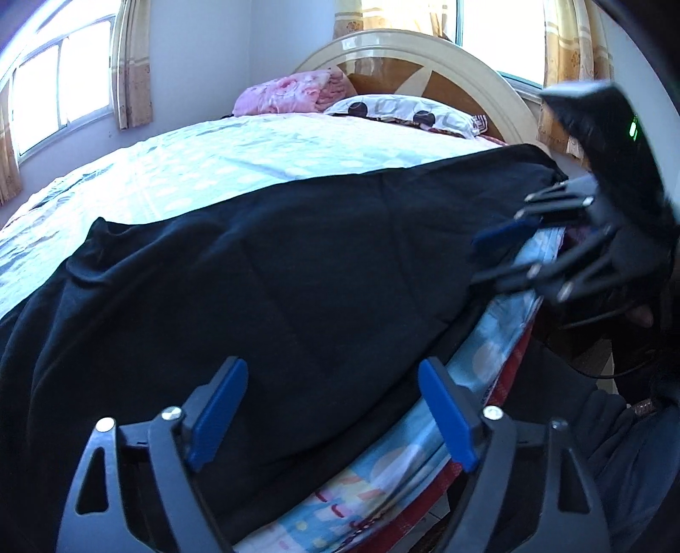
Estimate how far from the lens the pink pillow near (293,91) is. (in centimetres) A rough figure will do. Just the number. 98
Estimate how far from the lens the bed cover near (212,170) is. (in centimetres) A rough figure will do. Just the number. 31
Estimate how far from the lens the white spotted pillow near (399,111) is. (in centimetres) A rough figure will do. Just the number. 76
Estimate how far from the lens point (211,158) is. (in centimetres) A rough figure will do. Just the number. 37
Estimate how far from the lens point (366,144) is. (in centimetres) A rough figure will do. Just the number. 44
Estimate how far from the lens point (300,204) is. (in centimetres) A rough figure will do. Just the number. 20
